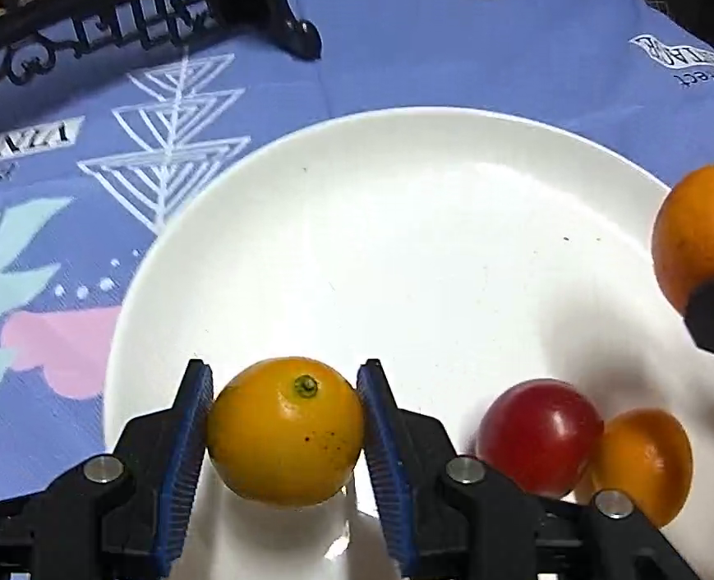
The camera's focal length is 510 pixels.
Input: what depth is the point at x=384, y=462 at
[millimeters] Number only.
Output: 91
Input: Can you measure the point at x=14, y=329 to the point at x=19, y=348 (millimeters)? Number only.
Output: 12
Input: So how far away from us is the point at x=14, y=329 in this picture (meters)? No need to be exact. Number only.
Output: 0.19
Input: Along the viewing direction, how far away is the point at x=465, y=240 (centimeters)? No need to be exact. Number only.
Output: 22
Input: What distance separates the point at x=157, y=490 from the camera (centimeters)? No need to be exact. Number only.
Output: 7
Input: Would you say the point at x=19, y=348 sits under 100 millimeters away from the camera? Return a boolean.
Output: False
